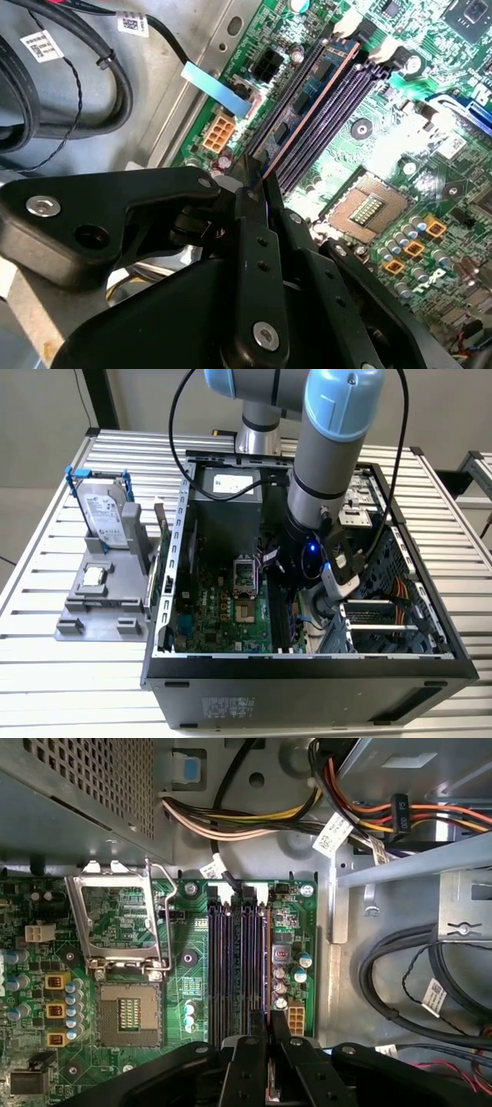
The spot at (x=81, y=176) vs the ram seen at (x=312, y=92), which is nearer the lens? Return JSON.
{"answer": "spot at (x=81, y=176)"}
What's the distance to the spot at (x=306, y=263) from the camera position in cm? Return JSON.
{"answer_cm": 9.4}
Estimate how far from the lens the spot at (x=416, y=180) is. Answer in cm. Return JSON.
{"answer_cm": 19.8}
